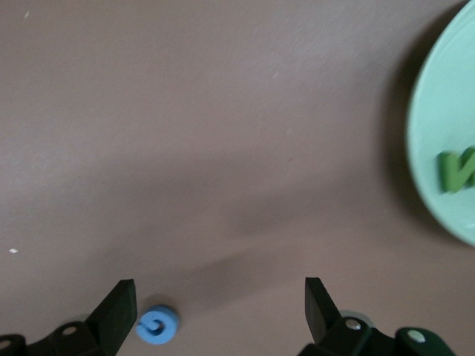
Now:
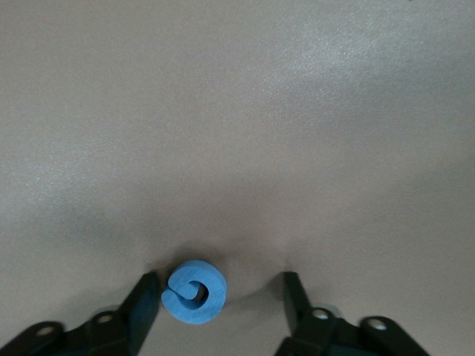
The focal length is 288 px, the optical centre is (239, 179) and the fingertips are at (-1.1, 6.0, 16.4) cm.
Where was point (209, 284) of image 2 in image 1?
[166, 322]
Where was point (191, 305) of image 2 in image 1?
[154, 333]
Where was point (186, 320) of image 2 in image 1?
[151, 342]
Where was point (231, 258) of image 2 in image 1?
[190, 302]
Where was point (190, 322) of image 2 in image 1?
[153, 344]
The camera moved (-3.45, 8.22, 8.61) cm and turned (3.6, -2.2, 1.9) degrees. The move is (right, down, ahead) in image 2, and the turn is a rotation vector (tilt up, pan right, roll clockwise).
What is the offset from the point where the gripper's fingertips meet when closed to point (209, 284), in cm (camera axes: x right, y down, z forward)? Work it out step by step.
Match in image 1: (166, 322)
Lens distortion: small
Without the rotation = (166, 322) rotated by (-3.6, 2.2, -1.9) degrees = (181, 346)
Disparity in y = 346 - 284 = 62 px
Pixels from centre = 346 - 179 = 167 px
Depth = (focal length * move down - pixels from centre * move ahead) / disparity = (288 * 8.22 - 167 * 8.61) / 62 = (2367.36 - 1437.87) / 62 = 929.49 / 62 = 15.0 cm
Right of the camera = (x - centre x) * depth / focal length = (209 - 239) * 15.0 / 288 = -1.6 cm
Down from the camera = (y - centre y) * depth / focal length = (284 - 179) * 15.0 / 288 = 5.5 cm
Offset = (right, down, depth) - fingertips = (-1.6, 5.5, 15.0) - (-1.1, 6.0, 16.4) = (-0.5, -0.5, -1.4) cm
Between the fingers? yes
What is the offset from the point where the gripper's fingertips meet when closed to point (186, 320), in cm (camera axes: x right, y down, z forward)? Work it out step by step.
Match in image 1: (151, 342)
Lens distortion: small
Without the rotation = (151, 342) rotated by (-3.6, 2.2, -1.9) degrees = (166, 368)
Disparity in y = 368 - 320 = 48 px
Pixels from centre = 368 - 179 = 189 px
Depth = (focal length * move down - pixels from centre * move ahead) / disparity = (288 * 8.22 - 189 * 8.61) / 48 = (2367.36 - 1627.29) / 48 = 740.07 / 48 = 15.4 cm
Right of the camera = (x - centre x) * depth / focal length = (186 - 239) * 15.4 / 288 = -2.8 cm
Down from the camera = (y - centre y) * depth / focal length = (320 - 179) * 15.4 / 288 = 7.5 cm
Offset = (right, down, depth) - fingertips = (-2.8, 7.5, 15.4) - (-1.1, 6.0, 16.4) = (-1.7, 1.5, -1.0) cm
Between the fingers? maybe
